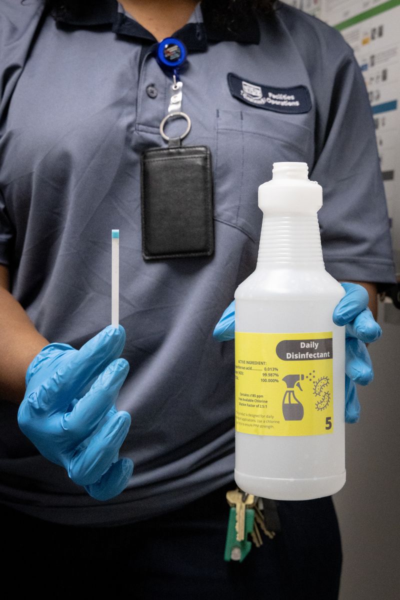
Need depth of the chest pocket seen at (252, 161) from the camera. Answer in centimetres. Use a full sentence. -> Looking through the camera, the chest pocket seen at (252, 161) is about 92.0 cm away.
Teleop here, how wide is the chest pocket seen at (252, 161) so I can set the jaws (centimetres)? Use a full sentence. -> From the image, the width of the chest pocket seen at (252, 161) is estimated at 10.9 cm.
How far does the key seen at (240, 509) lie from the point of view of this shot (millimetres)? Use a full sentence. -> The key seen at (240, 509) lies at roughly 897 mm from the camera.
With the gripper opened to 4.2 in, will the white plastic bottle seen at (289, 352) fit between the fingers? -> Yes.
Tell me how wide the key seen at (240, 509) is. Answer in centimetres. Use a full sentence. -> The breadth of the key seen at (240, 509) is about 2.0 cm.
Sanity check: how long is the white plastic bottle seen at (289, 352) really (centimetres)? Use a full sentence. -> The object referred to as the white plastic bottle seen at (289, 352) is roughly 25.0 cm long.
